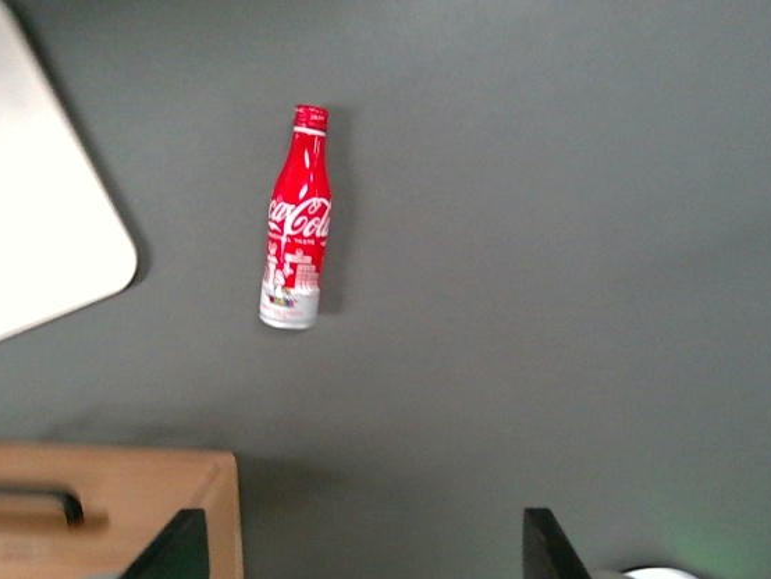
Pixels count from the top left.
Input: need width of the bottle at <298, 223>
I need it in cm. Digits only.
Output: 5.1
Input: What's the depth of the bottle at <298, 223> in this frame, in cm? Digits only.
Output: 43.8
